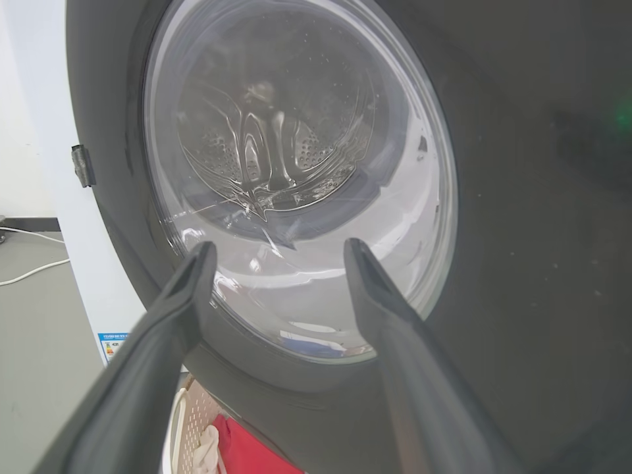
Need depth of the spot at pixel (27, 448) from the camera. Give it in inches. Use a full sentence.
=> The range from the camera to the spot at pixel (27, 448) is 19 in.
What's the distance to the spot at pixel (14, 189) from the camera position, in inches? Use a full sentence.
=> In this image, the depth of the spot at pixel (14, 189) is roughly 35 in.
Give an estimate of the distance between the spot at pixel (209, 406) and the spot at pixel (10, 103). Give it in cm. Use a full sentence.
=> The estimated distance from the spot at pixel (10, 103) to the spot at pixel (209, 406) is 95 cm.
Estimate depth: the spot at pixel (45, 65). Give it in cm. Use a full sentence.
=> Looking through the camera, the spot at pixel (45, 65) is about 31 cm away.
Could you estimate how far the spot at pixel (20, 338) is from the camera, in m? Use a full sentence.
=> The distance from the camera to the spot at pixel (20, 338) is 0.65 m.
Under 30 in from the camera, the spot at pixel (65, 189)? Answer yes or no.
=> yes
